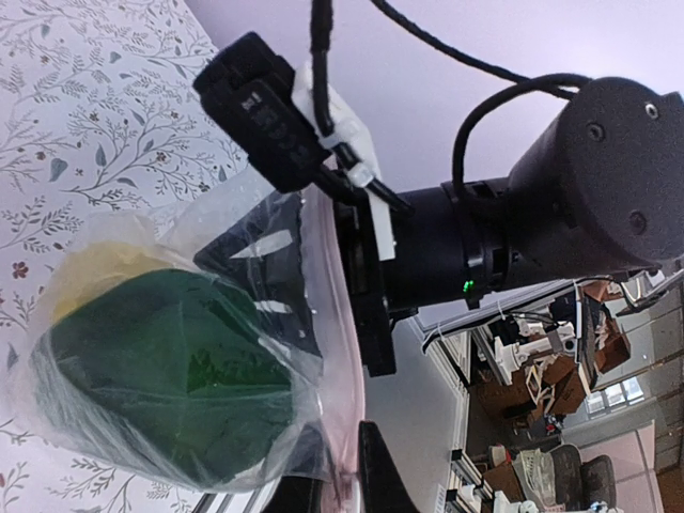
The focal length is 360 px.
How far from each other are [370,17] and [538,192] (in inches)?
25.05

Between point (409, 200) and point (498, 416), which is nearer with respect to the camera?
point (409, 200)

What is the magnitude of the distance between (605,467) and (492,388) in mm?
2182

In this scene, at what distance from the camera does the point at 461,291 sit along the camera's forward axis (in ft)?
0.516

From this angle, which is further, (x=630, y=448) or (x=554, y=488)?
(x=630, y=448)

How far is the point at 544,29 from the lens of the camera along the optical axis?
493mm

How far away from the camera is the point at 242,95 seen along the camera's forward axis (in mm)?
97

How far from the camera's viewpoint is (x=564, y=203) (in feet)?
0.290

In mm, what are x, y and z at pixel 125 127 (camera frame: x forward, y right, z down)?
(395, -273, -159)

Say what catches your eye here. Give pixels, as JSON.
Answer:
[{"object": "zipper", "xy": [328, 321]}]

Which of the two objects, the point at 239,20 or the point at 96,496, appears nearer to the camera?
the point at 96,496

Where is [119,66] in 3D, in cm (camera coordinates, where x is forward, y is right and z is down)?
(41.3, -31.5, -26.6)

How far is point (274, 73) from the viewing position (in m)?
0.100

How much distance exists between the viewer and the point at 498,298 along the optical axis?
772 mm

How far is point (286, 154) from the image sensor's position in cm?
11.8

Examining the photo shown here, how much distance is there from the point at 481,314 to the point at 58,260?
802 mm

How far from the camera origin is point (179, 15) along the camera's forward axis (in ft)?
1.889

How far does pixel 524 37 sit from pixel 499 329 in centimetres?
112.1
